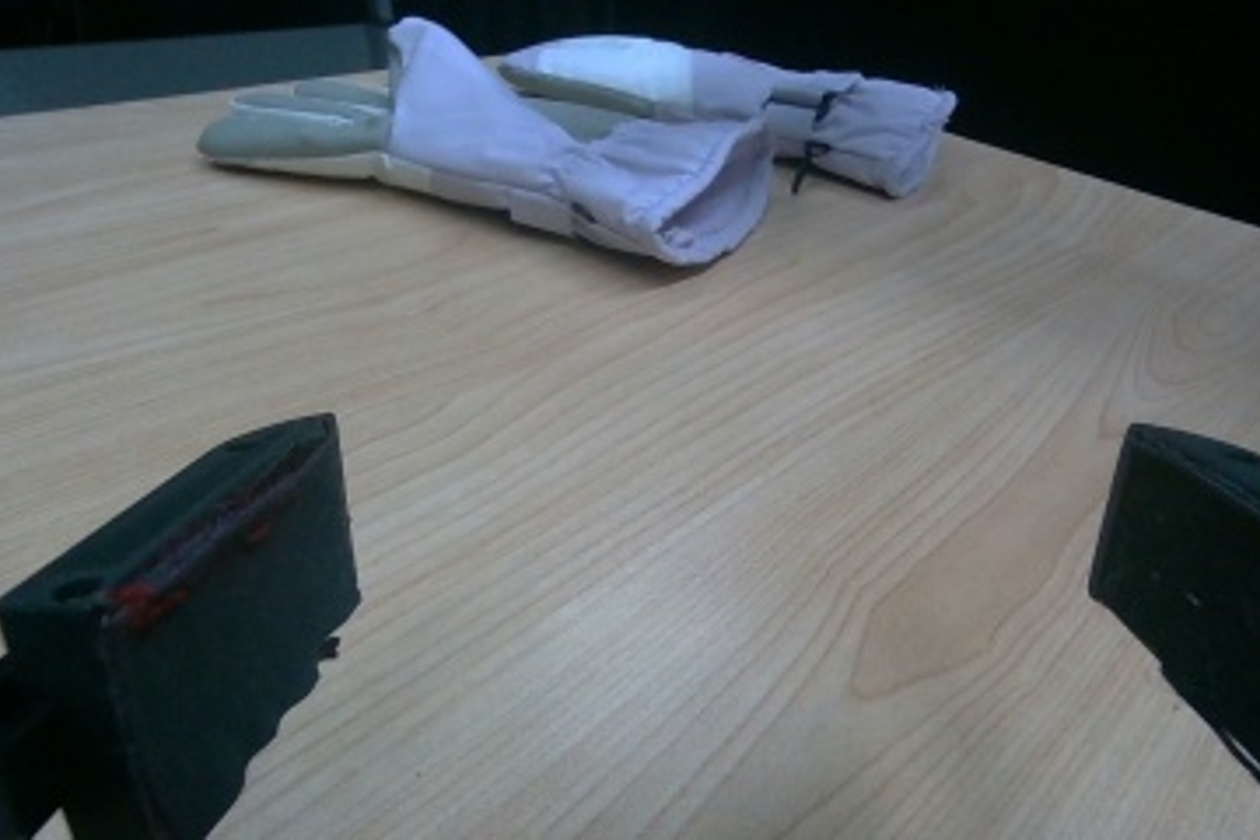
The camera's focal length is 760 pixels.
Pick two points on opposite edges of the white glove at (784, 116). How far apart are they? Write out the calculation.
Real size ≈ 23.3 cm
Opposite edges: (506, 61), (935, 146)
Size in the image = √((935 − 506)² + (146 − 61)²) = 437 px
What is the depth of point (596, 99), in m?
0.405
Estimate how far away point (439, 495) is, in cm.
18.5
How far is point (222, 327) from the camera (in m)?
0.237
